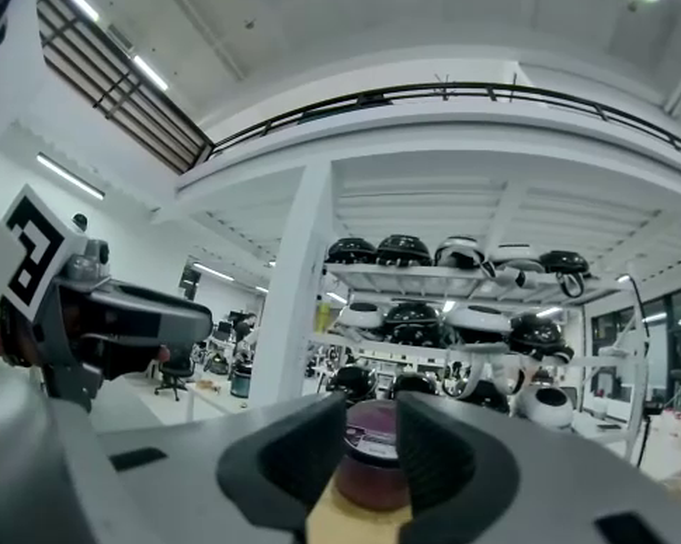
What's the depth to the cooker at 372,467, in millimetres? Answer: About 327 mm.
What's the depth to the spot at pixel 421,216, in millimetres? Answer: About 2266 mm.
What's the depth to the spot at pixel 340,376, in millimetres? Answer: About 1249 mm.
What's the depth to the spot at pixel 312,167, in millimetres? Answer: About 1539 mm.
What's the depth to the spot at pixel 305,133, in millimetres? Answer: About 1602 mm.
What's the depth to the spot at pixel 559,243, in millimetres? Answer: About 1848 mm.
